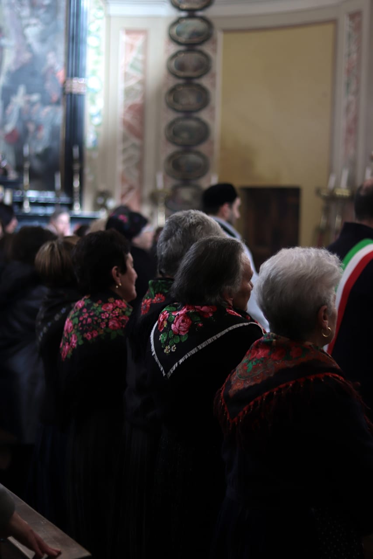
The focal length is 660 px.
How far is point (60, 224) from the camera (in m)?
6.91
